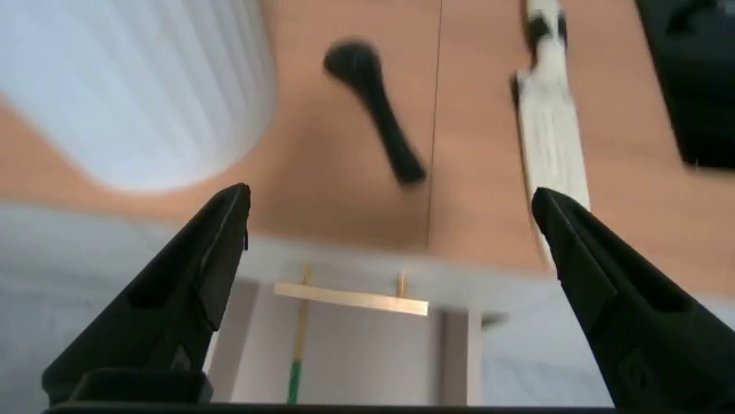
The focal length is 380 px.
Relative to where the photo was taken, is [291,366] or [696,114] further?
[291,366]

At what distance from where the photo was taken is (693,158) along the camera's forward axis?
327 millimetres

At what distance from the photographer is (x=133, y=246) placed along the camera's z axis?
1.085 feet

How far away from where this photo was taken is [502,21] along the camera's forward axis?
0.393 m

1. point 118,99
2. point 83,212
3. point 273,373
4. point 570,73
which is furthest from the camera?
point 273,373

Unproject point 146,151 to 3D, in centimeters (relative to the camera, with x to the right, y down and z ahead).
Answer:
(-13.1, -3.2, 22.5)

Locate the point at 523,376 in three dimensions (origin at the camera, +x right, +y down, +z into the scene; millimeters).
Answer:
(390, 425, 927)

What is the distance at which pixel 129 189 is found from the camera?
268mm

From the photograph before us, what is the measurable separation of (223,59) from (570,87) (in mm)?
309

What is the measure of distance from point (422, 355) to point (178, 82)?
21.57 inches

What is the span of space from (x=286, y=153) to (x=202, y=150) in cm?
6.3

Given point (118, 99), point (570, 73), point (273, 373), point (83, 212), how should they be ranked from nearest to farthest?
1. point (118, 99)
2. point (83, 212)
3. point (570, 73)
4. point (273, 373)

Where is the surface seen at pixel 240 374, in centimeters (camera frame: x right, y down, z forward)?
(-19.3, 26.2, 58.0)

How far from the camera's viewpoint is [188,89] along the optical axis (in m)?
0.202

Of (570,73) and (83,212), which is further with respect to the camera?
(570,73)

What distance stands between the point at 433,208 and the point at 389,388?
1.382ft

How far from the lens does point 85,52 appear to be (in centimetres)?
15.7

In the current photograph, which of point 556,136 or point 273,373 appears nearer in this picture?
point 556,136

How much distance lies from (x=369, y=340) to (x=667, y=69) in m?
0.522

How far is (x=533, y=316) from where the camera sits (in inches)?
17.61

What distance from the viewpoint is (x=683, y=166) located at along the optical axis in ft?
1.056

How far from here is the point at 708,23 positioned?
398 mm

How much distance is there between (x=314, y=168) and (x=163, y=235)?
12.7 cm
